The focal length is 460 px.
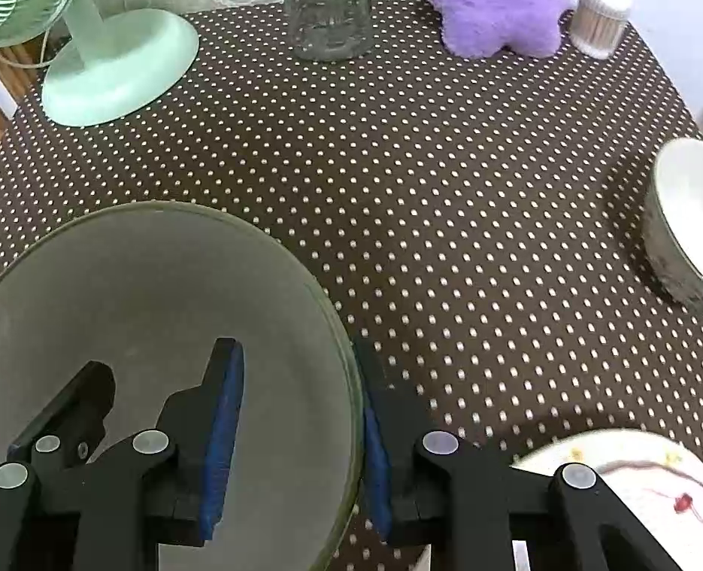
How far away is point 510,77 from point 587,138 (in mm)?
89

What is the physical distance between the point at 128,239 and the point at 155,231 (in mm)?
10

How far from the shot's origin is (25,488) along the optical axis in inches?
2.37

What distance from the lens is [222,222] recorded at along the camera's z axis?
121 mm

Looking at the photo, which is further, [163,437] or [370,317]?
[370,317]

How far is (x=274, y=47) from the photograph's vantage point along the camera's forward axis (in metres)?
0.389

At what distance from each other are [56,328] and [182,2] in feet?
1.451

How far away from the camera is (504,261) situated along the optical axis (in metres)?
0.292

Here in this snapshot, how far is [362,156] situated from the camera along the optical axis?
329mm

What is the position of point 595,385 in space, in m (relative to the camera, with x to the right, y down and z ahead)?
(0.152, 0.064, 0.255)

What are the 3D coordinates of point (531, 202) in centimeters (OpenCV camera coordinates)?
(13.0, -5.6, 31.2)

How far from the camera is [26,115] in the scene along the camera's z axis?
14.24 inches

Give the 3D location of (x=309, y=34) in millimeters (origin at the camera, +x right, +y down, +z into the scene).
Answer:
(-31, -207, 345)

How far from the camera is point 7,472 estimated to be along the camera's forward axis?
2.43 inches

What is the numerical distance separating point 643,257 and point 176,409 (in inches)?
12.86

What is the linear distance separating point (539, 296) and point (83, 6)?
17.07 inches

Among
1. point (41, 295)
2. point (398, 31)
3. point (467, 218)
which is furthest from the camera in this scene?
point (398, 31)

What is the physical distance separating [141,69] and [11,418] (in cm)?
34.8

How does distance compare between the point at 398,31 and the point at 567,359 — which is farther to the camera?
the point at 398,31

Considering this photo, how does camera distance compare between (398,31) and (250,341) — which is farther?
(398,31)

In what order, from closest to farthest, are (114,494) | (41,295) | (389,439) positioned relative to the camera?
(114,494), (389,439), (41,295)

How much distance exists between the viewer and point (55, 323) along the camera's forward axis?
0.131 meters

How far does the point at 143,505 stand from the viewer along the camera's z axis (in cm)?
6.2
